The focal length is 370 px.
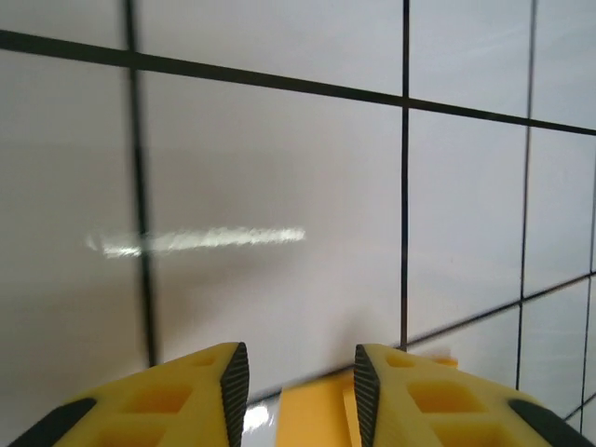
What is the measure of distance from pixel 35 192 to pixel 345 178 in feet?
0.295

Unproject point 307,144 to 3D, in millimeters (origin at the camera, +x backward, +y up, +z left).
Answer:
(-120, 26, -4)

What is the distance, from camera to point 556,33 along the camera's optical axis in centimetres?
20.6

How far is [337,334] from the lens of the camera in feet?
0.438

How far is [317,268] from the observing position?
0.126m

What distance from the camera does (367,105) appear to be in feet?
0.434

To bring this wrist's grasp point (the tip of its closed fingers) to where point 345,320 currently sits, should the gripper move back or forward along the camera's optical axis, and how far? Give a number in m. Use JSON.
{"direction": "forward", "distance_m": 0.041}

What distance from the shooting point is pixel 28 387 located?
0.273 feet

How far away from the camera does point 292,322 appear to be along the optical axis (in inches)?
4.80

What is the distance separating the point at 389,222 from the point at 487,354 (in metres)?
0.106

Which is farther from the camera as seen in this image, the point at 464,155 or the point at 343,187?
the point at 464,155

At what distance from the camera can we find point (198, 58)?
9.8 cm

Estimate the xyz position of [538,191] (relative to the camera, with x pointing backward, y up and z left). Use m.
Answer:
(-0.209, 0.020, -0.139)

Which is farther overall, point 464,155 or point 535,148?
point 535,148

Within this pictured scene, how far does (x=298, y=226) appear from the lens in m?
0.120

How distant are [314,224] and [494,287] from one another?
12.3cm

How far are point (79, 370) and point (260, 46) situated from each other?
9.9 centimetres

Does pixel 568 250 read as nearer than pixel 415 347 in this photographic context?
No

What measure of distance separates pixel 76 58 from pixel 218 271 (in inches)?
2.47

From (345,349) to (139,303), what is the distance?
0.077 meters

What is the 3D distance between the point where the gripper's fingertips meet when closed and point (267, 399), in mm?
35

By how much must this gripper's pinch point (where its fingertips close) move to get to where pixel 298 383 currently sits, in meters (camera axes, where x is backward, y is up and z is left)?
(-0.032, -0.020, 0.001)

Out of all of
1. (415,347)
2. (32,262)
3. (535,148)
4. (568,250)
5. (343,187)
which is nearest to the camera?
(32,262)

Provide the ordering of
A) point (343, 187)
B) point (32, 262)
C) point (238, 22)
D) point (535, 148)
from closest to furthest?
point (32, 262), point (238, 22), point (343, 187), point (535, 148)

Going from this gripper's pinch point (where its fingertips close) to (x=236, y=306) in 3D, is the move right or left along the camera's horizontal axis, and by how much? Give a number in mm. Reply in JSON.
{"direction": "left", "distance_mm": 19}

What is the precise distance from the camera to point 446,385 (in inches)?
2.71

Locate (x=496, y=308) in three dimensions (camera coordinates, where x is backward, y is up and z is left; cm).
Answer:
(-19.4, -4.4, -10.7)
